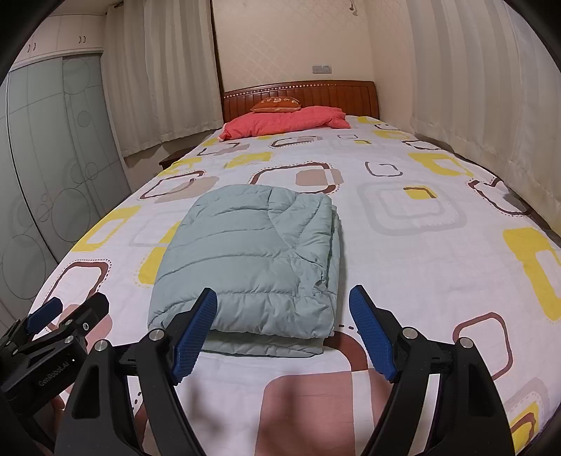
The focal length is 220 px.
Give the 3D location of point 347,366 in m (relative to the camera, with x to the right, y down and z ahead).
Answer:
(0.065, 0.132, 0.186)

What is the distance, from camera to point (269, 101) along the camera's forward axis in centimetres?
134.8

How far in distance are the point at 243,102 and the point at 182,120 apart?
601 mm

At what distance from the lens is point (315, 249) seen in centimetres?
25.2

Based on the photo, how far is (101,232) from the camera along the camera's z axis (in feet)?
1.606

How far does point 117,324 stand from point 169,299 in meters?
0.158

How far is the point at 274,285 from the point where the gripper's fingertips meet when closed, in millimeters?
73

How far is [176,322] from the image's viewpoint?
0.275ft

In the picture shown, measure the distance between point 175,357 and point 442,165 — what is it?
0.872 meters

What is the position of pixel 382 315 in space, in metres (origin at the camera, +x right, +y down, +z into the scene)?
(0.045, 0.036, 0.087)

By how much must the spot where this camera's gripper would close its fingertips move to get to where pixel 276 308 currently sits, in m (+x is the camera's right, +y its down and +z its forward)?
(-0.008, 0.029, 0.059)

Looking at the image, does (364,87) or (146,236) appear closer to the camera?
(146,236)

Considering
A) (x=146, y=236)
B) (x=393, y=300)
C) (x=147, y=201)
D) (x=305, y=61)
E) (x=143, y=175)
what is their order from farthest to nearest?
(x=143, y=175) → (x=305, y=61) → (x=147, y=201) → (x=146, y=236) → (x=393, y=300)

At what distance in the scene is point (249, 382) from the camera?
0.593ft

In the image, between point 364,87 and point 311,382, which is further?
point 364,87

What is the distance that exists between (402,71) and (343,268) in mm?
1448

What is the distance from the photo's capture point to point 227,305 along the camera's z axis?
0.603 feet

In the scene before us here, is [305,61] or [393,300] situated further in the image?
[305,61]

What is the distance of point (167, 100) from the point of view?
4.906 ft

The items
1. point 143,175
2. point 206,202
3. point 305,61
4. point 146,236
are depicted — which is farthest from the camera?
point 143,175

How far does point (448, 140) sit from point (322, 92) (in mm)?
1236

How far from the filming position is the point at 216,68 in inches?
54.37

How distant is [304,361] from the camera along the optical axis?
196mm

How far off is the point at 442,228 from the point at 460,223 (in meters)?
0.059

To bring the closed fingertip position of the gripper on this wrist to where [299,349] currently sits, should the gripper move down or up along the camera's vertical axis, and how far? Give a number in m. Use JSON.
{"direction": "down", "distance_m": 0.078}

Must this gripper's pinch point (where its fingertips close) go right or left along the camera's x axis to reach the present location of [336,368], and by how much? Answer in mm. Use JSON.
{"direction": "right", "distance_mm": 53}

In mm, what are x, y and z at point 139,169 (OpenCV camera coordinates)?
(-1699, -787, 2045)
